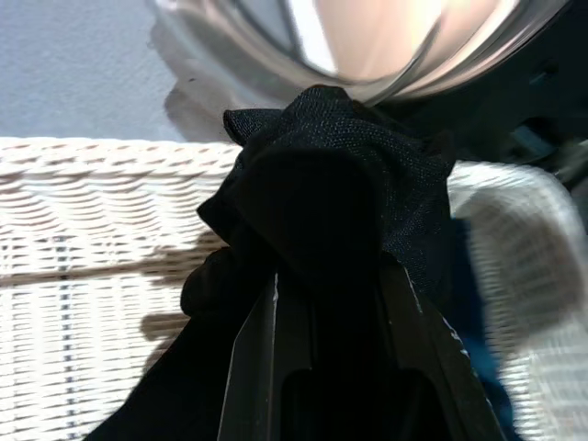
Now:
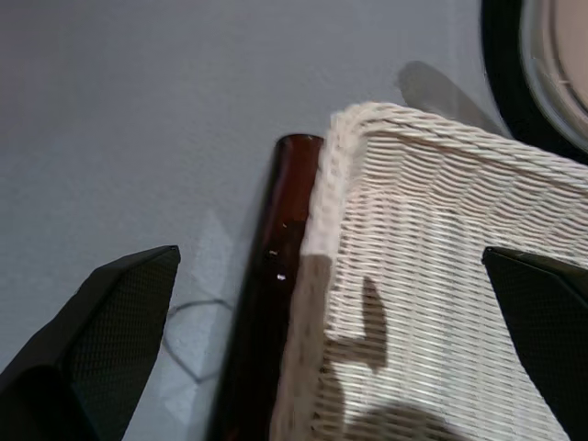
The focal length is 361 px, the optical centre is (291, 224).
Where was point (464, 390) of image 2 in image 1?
out of view
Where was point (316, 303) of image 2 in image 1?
out of view
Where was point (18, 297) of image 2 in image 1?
out of view
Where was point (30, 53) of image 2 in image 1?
out of view
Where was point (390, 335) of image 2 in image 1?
out of view
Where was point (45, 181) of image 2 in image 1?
out of view
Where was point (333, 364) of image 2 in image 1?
out of view
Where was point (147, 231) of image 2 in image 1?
out of view
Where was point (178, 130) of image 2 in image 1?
out of view
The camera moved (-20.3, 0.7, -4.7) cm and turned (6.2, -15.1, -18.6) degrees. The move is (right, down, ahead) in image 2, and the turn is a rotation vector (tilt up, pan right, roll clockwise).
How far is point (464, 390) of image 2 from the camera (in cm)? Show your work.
Match in image 1: out of view, so can't triangulate
Depth by eye ~ 22.8 cm
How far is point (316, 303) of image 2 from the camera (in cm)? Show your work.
Match in image 1: out of view, so can't triangulate
Depth by eye ~ 17.5 cm
